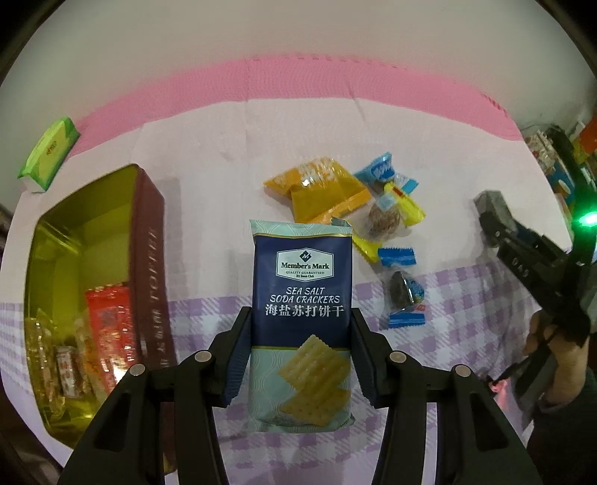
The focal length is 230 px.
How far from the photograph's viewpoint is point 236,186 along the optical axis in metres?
0.183

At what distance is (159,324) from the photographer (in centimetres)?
13.3

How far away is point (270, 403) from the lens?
97 mm

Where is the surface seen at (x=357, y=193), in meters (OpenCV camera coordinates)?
(0.049, -0.049, 0.183)

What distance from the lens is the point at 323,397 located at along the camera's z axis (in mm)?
97

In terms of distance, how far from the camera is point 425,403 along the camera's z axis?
53mm

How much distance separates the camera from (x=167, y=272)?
0.158 metres

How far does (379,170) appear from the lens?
0.612 feet

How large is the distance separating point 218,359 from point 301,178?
0.483 ft

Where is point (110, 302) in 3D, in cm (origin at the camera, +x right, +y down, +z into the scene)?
(-15.5, 4.1, 13.8)

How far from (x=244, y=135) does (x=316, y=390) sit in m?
0.220

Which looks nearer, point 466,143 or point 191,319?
point 191,319

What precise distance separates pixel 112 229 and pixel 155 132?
0.447ft

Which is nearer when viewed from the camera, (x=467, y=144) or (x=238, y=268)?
(x=238, y=268)

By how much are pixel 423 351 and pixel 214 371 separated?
15.3cm

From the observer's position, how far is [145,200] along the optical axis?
145 millimetres

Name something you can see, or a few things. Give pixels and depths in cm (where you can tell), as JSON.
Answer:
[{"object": "blue wrapper", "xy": [403, 287]}, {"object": "yellow pouch", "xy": [321, 188], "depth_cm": 17.9}, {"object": "green box", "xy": [49, 153]}, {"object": "blue candy", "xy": [381, 172], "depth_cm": 18.7}, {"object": "open toffee tin", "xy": [151, 261], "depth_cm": 14.1}]
